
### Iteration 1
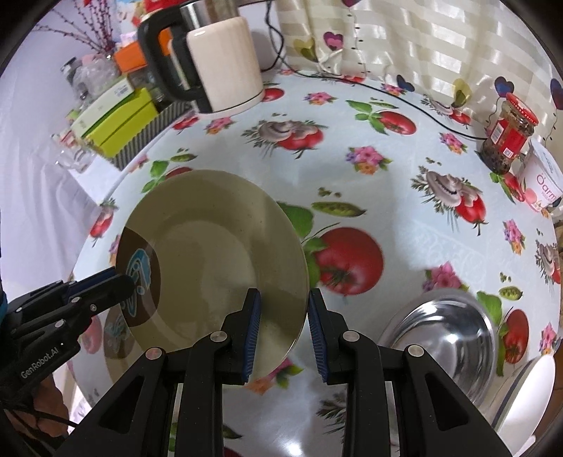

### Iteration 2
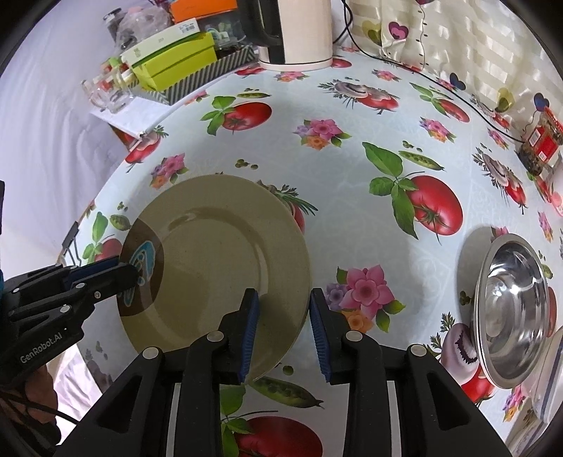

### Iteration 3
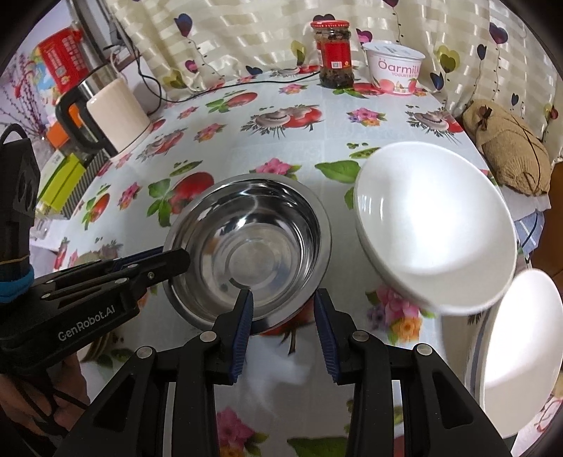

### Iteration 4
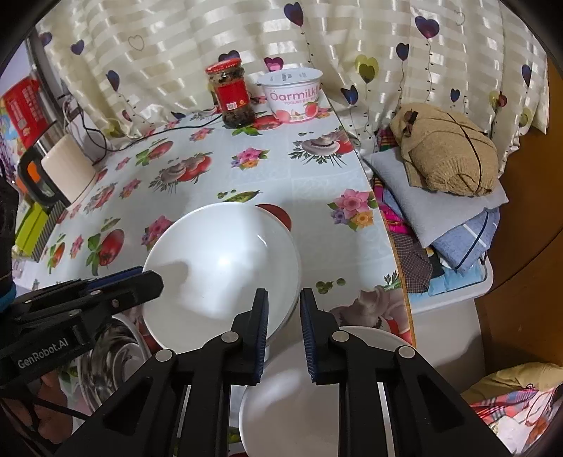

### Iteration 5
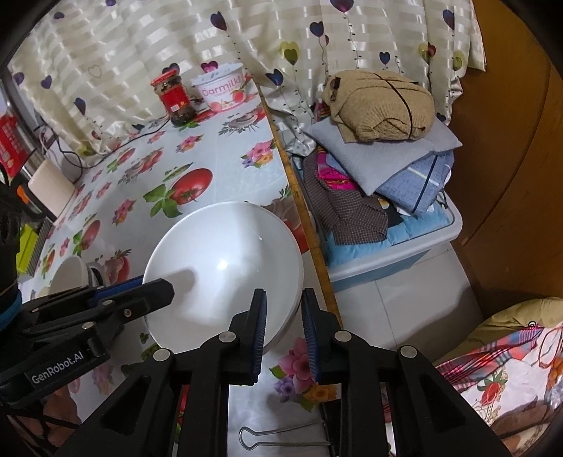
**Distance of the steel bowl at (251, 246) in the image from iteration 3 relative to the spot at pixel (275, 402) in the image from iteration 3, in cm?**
Around 12.3 centimetres

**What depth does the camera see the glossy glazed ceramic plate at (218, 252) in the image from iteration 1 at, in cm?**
Around 13.7 centimetres

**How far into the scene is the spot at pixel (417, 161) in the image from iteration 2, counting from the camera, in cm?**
Around 18.8 centimetres

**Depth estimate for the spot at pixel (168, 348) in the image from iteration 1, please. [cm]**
Around 12.7 centimetres

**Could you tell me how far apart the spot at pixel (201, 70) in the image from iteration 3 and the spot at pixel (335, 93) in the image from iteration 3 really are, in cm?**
Around 35.3 centimetres

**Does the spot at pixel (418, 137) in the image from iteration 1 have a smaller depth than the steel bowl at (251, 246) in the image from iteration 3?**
Nope

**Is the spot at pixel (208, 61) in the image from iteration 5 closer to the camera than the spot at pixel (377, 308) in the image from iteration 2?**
Nope

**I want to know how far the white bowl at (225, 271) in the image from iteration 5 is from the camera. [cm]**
Around 17.0 centimetres

